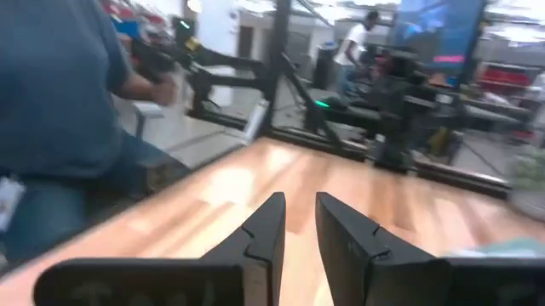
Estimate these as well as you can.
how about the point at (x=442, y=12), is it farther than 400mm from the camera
Yes
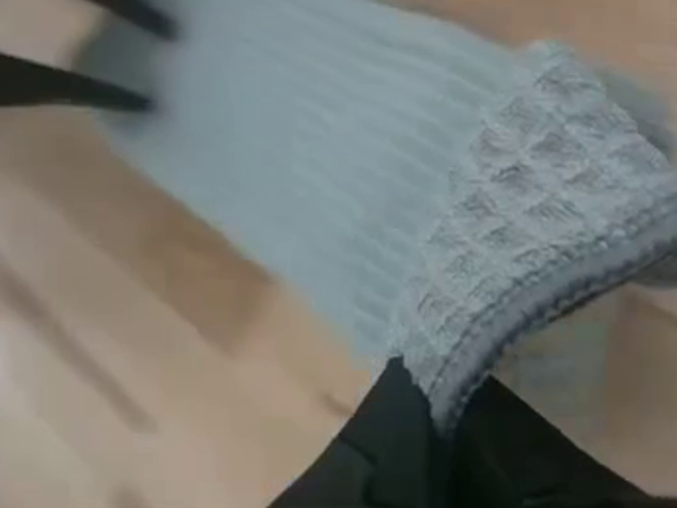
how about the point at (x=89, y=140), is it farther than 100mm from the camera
Yes
